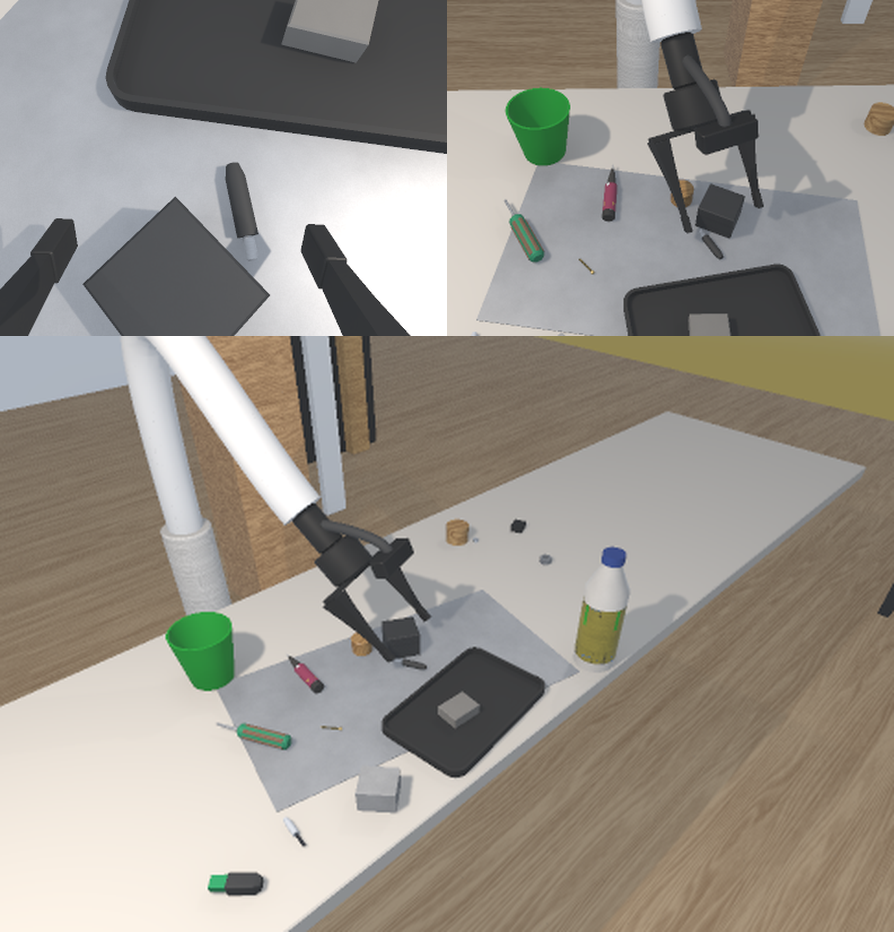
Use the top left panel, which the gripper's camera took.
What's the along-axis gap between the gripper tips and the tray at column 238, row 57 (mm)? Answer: 88 millimeters.
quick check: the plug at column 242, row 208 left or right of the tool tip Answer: Right.
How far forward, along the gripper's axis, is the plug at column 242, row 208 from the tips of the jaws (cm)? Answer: 2.2 centimeters.
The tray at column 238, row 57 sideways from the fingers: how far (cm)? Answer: Right 2.8 centimeters.
